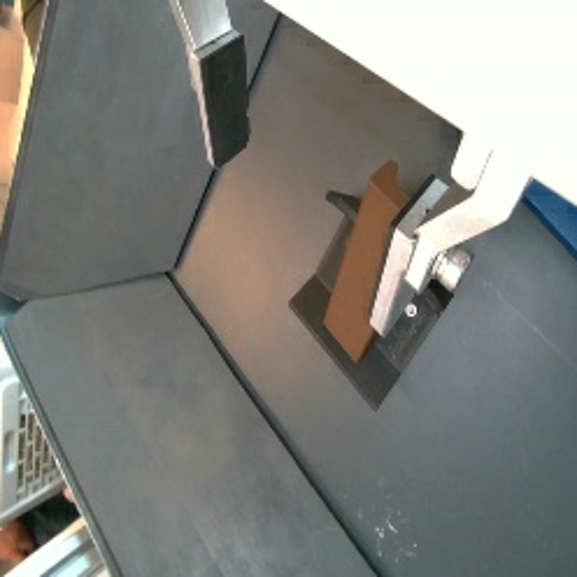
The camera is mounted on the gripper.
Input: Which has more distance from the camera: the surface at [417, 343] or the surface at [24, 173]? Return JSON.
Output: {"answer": "surface at [24, 173]"}
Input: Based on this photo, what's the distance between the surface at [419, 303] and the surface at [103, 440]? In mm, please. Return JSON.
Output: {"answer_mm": 382}
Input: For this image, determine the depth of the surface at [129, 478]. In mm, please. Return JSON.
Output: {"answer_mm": 418}
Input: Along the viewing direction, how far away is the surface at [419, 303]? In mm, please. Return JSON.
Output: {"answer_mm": 349}
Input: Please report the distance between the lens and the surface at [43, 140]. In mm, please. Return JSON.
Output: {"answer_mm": 423}
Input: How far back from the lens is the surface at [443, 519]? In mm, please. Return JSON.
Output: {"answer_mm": 360}
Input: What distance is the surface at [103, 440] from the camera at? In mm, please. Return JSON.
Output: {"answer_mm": 433}
